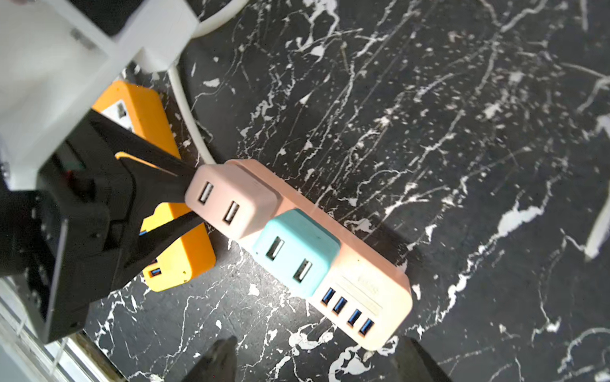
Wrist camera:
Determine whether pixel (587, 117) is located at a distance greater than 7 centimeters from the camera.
Yes.
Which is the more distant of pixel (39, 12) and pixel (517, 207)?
Pixel (517, 207).
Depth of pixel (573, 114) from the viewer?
16.1 centimeters.
